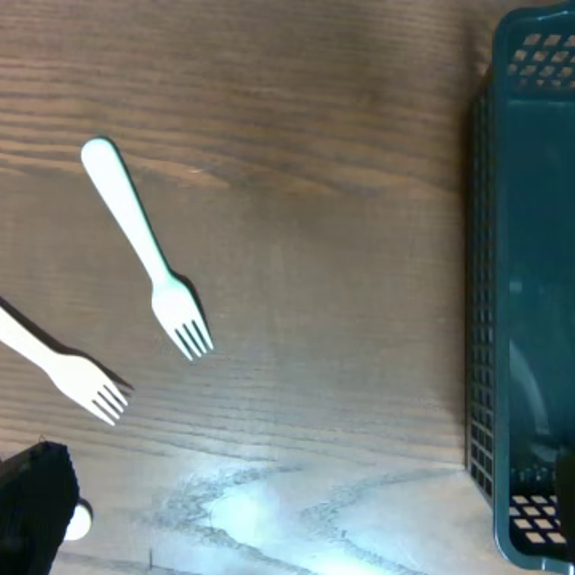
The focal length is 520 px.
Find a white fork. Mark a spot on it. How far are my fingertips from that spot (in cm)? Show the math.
Where the fingertips would meet: at (304, 471), depth ≈ 9.5 cm
White fork: at (179, 313), depth ≈ 33.8 cm
Forward = object depth - fingertip depth = 33.8 - 9.5 = 24.3 cm
Right of the fingertips ≈ -8.3 cm
Down from the fingertips ≈ -1.7 cm
Distance = sqrt(forward^2 + right^2 + down^2) = sqrt(24.3^2 + (-8.3)^2 + (-1.7)^2) = 25.7 cm
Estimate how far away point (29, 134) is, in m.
0.347
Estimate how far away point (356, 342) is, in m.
0.349
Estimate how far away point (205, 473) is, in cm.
34.0
